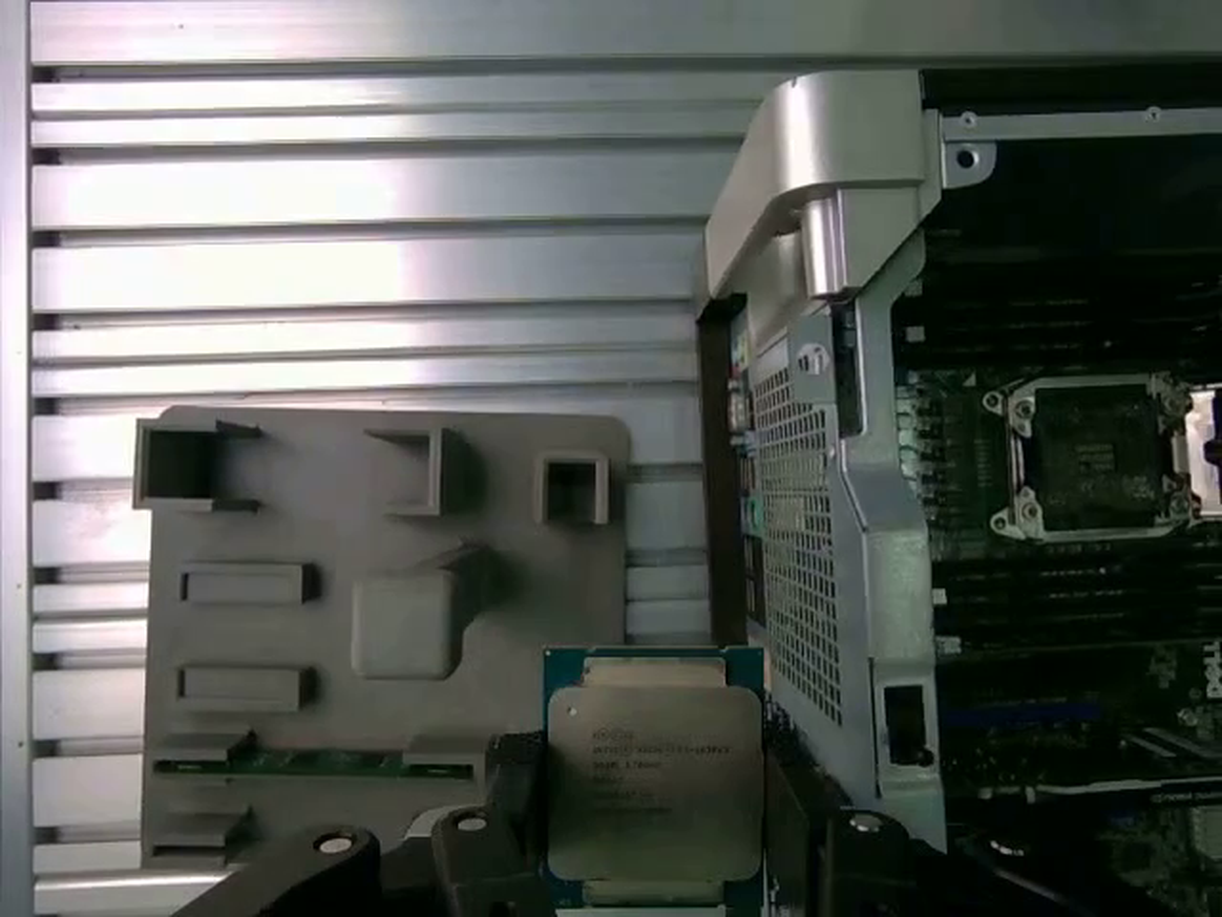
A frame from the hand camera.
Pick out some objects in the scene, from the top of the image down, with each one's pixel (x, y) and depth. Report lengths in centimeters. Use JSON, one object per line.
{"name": "computer motherboard", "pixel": [1058, 360], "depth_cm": 34.5}
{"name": "gray plastic tray", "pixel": [346, 606], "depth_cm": 34.8}

